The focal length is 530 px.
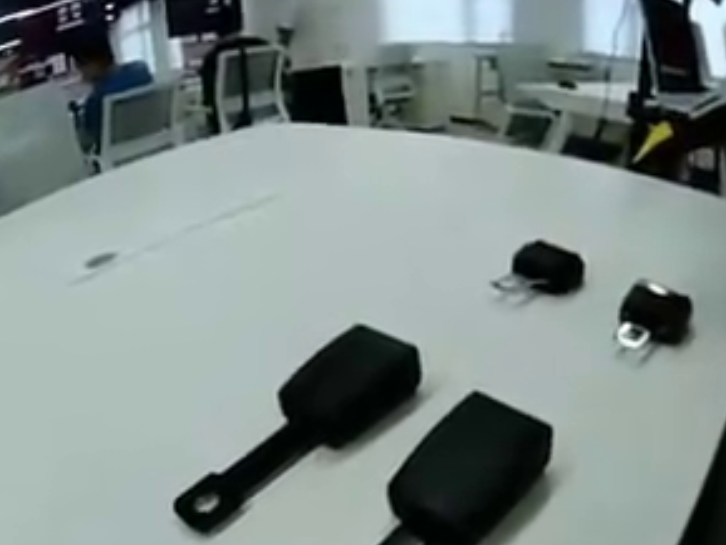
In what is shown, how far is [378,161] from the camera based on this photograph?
30.55 inches

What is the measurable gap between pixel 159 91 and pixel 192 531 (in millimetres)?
2103

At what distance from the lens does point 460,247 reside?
19.14 inches

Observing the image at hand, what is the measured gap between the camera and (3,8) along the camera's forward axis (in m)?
4.429

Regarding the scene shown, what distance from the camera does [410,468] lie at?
0.724 ft

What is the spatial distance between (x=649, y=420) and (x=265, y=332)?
10.36 inches

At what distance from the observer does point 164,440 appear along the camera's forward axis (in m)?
0.280

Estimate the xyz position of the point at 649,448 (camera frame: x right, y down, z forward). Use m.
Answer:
(0.158, 0.092, 0.250)

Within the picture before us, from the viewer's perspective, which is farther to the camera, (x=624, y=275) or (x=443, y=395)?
(x=624, y=275)

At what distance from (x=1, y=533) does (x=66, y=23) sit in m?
4.602

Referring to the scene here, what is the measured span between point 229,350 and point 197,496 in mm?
134

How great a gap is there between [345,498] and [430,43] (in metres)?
4.829

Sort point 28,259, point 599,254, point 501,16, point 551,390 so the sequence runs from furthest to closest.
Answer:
1. point 501,16
2. point 28,259
3. point 599,254
4. point 551,390

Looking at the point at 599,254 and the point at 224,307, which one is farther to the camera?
the point at 599,254

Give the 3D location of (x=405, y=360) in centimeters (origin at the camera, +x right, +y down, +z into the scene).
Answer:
(2.4, 4.9, 29.5)

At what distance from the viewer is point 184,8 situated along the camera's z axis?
3.427 metres

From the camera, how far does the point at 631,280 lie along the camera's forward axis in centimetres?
42.4

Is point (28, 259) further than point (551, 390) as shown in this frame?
Yes

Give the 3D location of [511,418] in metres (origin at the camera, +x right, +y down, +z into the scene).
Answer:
(0.070, 0.067, 0.237)

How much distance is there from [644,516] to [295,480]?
17.6cm

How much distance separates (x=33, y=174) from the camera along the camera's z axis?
0.995 meters

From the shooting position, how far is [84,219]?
2.187 ft

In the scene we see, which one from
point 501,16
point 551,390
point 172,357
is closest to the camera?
point 551,390
